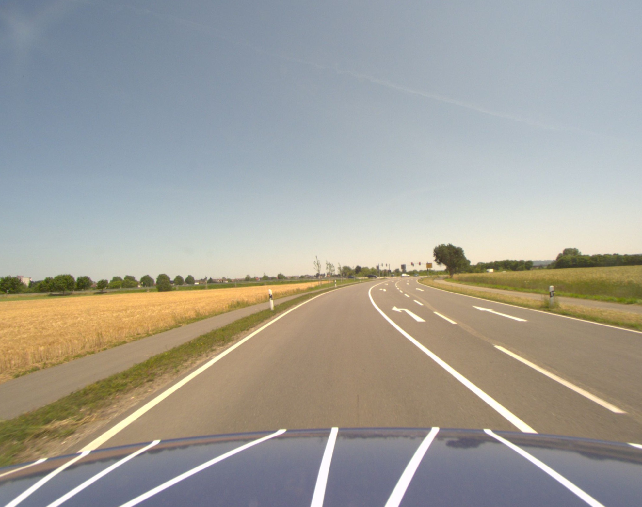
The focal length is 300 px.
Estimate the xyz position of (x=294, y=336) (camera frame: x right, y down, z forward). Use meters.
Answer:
(-0.72, 2.34, 8.23)

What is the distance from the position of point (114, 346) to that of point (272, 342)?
358 inches

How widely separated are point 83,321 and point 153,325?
507 centimetres

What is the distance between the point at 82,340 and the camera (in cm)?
1211

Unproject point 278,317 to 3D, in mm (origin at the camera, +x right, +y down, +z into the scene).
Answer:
(-1752, 2700, 12471)

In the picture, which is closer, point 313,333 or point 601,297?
point 313,333

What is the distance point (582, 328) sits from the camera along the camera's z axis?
824 centimetres

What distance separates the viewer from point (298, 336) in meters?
8.25

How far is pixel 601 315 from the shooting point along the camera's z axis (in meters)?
10.2

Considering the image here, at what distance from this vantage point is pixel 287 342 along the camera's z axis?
7544mm

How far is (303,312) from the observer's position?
13.9 meters

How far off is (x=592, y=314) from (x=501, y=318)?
11.3 ft

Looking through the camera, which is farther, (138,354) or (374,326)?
(138,354)

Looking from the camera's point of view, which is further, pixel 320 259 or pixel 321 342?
pixel 320 259

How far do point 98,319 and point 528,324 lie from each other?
2301 cm

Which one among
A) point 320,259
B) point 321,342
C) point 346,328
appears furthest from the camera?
point 320,259

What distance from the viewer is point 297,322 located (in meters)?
10.8

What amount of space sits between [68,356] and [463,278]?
177 feet

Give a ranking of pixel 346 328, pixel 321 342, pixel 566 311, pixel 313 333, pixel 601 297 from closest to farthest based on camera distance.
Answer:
1. pixel 321 342
2. pixel 313 333
3. pixel 346 328
4. pixel 566 311
5. pixel 601 297

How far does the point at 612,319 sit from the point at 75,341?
770 inches

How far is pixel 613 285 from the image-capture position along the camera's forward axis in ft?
53.6

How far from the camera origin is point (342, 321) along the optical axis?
10786mm

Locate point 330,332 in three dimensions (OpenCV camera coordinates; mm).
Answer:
(316, 2341, 8647)
